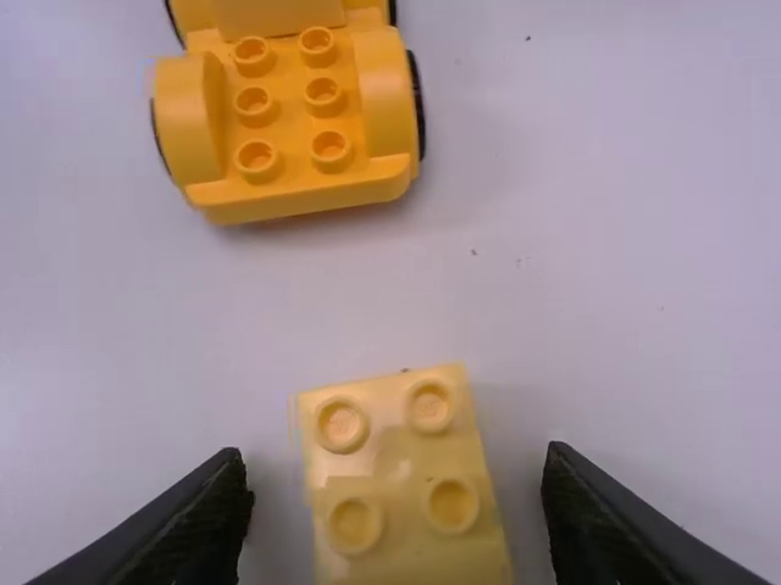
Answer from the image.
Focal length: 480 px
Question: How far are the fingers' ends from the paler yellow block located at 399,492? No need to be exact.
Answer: 2 centimetres

